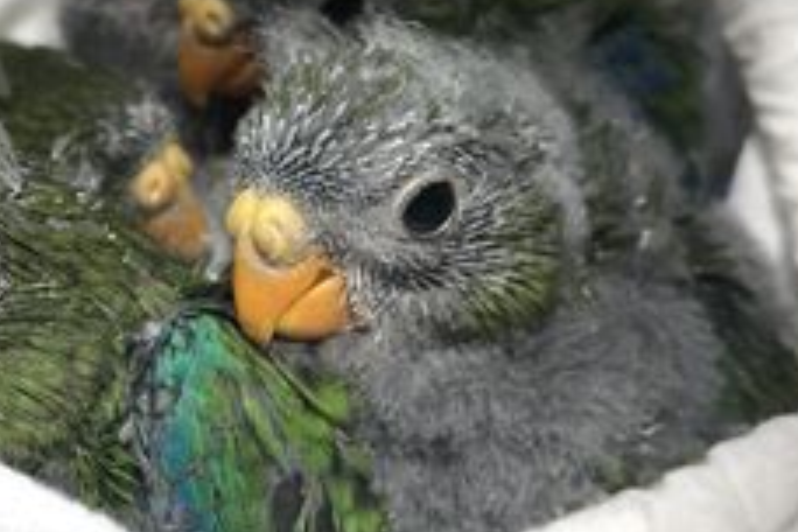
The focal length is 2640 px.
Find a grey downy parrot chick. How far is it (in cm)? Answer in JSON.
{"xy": [495, 278], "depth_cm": 23.6}
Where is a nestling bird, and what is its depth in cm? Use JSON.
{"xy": [43, 351], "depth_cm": 23.1}
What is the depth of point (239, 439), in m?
0.230
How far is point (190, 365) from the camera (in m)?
0.231
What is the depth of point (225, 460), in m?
0.230
